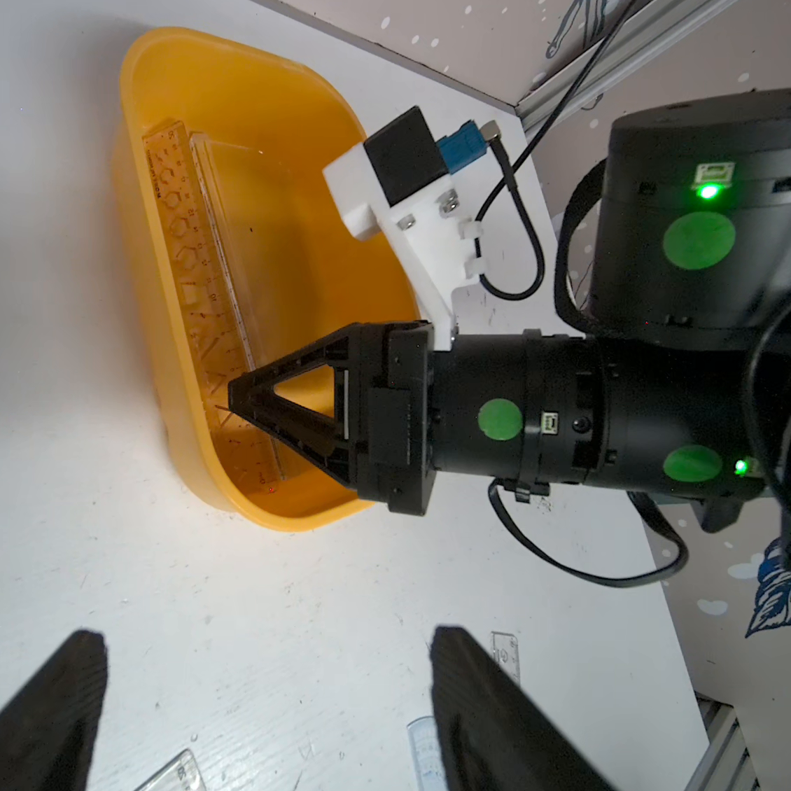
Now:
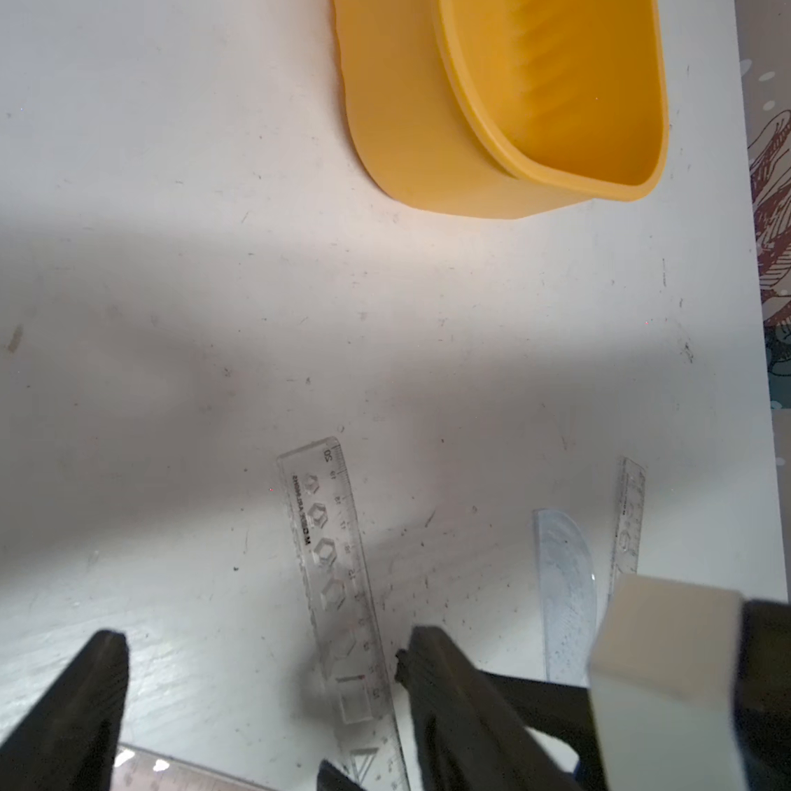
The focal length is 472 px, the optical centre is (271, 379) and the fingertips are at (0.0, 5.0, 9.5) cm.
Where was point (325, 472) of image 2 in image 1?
[180, 788]
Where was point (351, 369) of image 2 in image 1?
[199, 675]
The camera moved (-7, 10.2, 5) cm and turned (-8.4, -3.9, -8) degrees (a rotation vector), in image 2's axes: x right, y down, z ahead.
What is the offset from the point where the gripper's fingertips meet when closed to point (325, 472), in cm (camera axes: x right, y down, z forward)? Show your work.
In image 1: (180, 788)
Lens distortion: small, but non-square pixels can throw off triangulation
Depth ≈ 19.5 cm
Right of the camera ≈ 2.3 cm
Down from the camera ≈ 3.6 cm
Offset = (right, down, depth) - fingertips = (2.3, 3.6, 19.5) - (0.0, 5.0, 9.5) = (2.3, -1.4, 10.0) cm
Between the fingers? no
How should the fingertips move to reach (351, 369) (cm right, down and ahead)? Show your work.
In image 1: (199, 675)
Lens distortion: small, but non-square pixels can throw off triangulation
Depth ≈ 20.5 cm
Right of the camera = (x - centre x) · depth / focal length = (351 - 271) · 20.5 / 472 = 3.5 cm
Down from the camera = (y - centre y) · depth / focal length = (369 - 379) · 20.5 / 472 = -0.4 cm
Offset = (right, down, depth) - fingertips = (3.5, -0.4, 20.5) - (0.0, 5.0, 9.5) = (3.5, -5.4, 11.0) cm
Between the fingers? no
